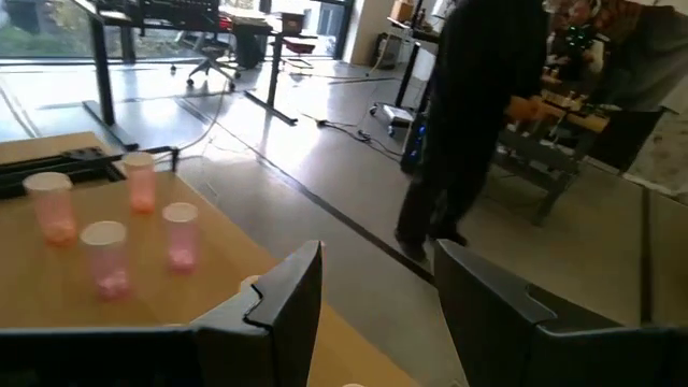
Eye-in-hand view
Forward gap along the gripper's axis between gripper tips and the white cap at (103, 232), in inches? Along where the gripper points, the separation between its tips and the white cap at (103, 232) is 5.2 in.
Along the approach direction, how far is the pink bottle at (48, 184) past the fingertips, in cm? Depth-wise, along the approach, the pink bottle at (48, 184) lies in front of the fingers by 17.0 cm.
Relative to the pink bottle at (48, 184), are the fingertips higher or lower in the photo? The fingertips are lower in the photo.
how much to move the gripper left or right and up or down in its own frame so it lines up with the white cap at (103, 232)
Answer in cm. Aligning the claw with the white cap at (103, 232) in the gripper frame takes 19.2 cm to the left and 6.0 cm down.
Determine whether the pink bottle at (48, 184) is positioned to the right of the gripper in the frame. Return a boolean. false
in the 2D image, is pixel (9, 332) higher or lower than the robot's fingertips Pixel (9, 332) is lower in the 2D image.
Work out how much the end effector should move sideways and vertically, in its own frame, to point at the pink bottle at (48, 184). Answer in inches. The sideways and vertical offset from the gripper's axis to the pink bottle at (48, 184) is 10.1 in to the left and 1.4 in down.
